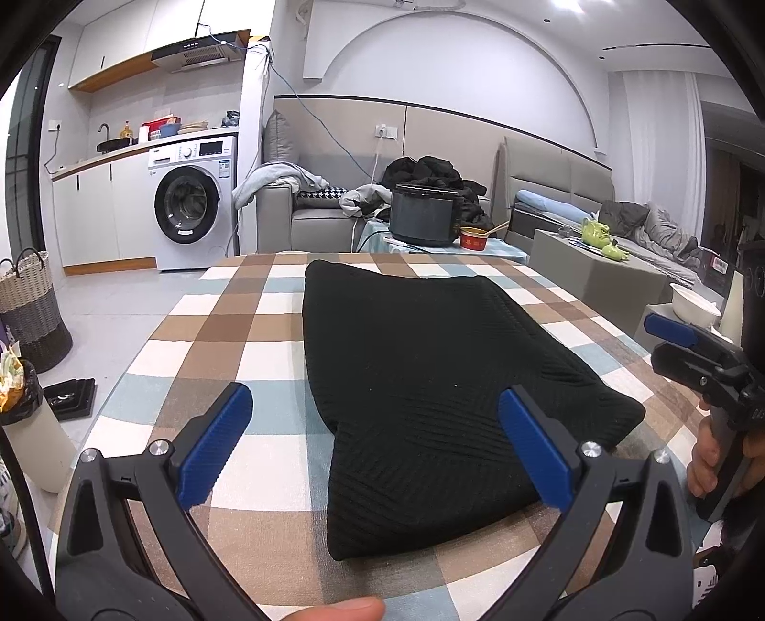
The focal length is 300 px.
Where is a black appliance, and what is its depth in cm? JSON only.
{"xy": [423, 214], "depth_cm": 111.3}
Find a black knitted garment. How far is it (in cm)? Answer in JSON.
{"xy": [410, 363], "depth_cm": 28.6}
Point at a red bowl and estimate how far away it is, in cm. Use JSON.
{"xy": [471, 238], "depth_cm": 115.8}
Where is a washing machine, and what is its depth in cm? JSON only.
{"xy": [192, 175], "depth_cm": 157.2}
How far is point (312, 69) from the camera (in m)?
1.917
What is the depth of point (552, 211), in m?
2.240
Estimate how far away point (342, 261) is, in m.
0.605
